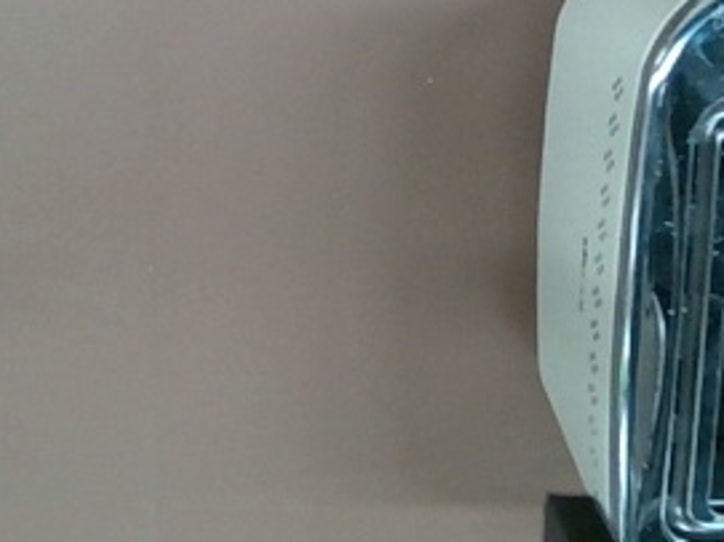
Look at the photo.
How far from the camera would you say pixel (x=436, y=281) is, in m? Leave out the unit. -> 0.546
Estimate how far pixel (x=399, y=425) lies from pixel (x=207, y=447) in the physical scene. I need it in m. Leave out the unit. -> 0.105
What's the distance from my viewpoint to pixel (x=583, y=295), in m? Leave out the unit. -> 0.421
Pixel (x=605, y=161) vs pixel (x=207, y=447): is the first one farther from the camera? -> no
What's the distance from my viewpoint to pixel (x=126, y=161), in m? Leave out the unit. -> 0.522
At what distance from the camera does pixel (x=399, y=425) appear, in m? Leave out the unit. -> 0.573
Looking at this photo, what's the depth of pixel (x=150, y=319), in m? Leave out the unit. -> 0.551
